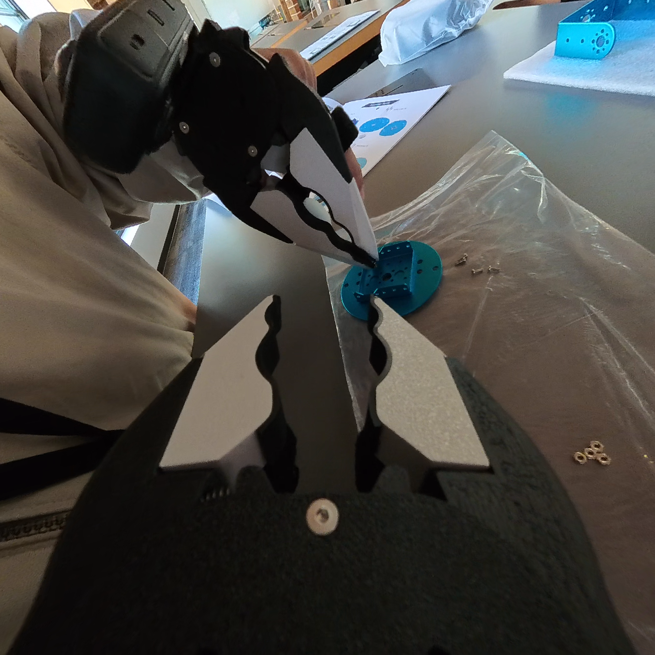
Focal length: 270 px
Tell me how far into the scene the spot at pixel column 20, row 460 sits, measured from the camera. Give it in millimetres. 153 millimetres.
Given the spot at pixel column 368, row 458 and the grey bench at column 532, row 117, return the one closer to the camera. The spot at pixel column 368, row 458.
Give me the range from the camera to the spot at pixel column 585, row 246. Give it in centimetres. 16.4 centimetres.
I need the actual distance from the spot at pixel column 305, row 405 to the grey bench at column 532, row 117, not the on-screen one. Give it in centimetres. 32.7 centimetres.
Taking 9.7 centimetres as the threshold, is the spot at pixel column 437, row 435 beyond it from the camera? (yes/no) No.
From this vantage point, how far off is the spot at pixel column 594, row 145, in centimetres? 20.4 centimetres.
